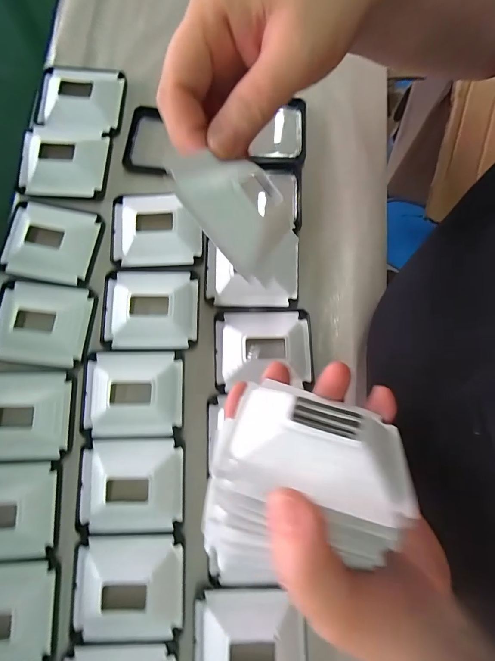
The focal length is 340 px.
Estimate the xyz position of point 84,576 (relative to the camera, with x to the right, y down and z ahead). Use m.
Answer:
(-0.118, 0.177, 0.243)

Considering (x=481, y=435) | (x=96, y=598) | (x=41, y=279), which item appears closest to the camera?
(x=481, y=435)

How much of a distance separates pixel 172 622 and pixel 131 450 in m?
0.122

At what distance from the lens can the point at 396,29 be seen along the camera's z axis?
0.637ft

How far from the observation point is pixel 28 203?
298 mm

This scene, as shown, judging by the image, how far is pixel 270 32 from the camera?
0.144 m

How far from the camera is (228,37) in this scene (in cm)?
14.8

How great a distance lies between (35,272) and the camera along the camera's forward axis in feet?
0.948

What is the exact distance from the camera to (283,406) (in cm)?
15.0

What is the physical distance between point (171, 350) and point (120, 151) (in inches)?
7.74

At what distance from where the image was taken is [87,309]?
0.282 m

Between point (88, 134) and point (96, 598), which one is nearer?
point (96, 598)

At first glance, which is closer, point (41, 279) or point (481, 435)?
point (481, 435)

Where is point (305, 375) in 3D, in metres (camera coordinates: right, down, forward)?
(0.047, 0.036, 0.273)

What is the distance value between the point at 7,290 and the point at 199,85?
0.236 meters

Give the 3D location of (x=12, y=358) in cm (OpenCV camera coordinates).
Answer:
(-19.2, 2.3, 27.5)

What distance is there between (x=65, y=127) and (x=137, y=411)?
268mm

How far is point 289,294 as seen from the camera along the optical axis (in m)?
0.284

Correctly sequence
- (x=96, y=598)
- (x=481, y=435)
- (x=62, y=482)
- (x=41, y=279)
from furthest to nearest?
1. (x=41, y=279)
2. (x=62, y=482)
3. (x=96, y=598)
4. (x=481, y=435)

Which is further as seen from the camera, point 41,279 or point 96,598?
point 41,279

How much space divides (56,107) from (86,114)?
0.086 ft

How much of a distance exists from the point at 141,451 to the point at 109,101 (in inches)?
12.39

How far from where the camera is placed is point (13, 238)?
293mm
